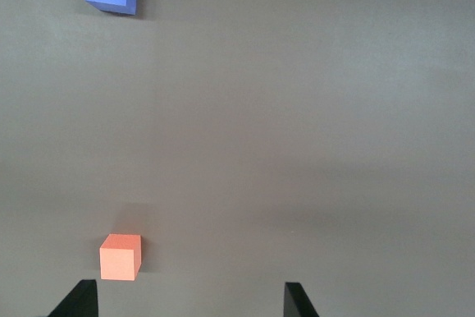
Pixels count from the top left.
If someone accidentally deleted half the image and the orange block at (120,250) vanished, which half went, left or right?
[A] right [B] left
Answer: B
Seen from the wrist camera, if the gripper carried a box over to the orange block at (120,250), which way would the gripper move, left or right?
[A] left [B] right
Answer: A
